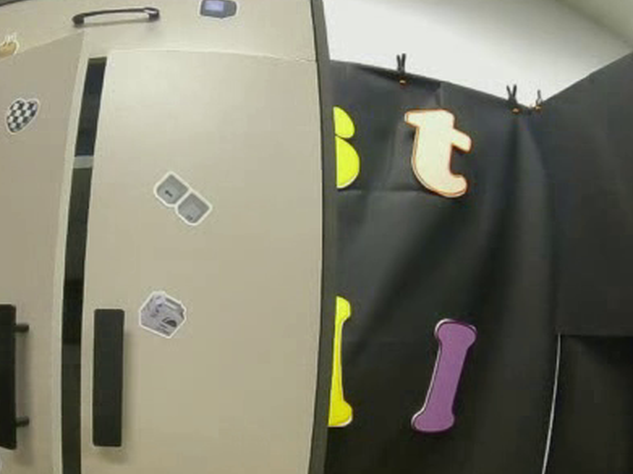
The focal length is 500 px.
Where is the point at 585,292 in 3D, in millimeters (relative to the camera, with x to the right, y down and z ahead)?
(695, 80, 1088)

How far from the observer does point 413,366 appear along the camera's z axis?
3.461 ft

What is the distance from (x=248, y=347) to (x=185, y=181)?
0.20 meters

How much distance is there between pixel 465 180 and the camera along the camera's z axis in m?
1.19

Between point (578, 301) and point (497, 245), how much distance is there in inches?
10.53

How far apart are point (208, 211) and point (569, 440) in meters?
1.09

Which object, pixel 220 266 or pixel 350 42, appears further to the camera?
pixel 350 42

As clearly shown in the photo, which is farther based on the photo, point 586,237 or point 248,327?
point 586,237

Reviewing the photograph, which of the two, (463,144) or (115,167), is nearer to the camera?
(115,167)

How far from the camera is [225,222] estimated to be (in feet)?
1.61

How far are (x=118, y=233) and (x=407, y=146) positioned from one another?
0.87m

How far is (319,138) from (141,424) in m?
0.41

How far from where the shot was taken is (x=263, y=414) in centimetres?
45.9

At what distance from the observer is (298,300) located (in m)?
0.50

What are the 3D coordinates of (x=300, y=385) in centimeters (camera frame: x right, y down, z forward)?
(-1.5, 17.1, 48.1)

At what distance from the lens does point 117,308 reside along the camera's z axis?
0.44 m

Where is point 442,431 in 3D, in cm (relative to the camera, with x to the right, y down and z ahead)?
(31.6, 48.1, 103.9)

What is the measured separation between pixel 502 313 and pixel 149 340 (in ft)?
3.05

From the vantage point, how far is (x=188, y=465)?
42.1cm

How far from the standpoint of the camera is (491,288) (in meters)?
1.14

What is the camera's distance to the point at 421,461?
3.327 feet
